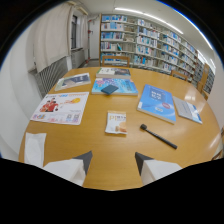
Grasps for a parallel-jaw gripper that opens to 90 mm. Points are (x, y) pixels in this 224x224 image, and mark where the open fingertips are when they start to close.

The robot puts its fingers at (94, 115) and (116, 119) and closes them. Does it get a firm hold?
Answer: No

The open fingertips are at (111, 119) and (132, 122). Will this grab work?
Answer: No

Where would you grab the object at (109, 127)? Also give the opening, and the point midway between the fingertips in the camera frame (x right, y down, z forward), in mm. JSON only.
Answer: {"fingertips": [[104, 121], [127, 122]], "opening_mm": 89, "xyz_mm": [17, 37, 332]}

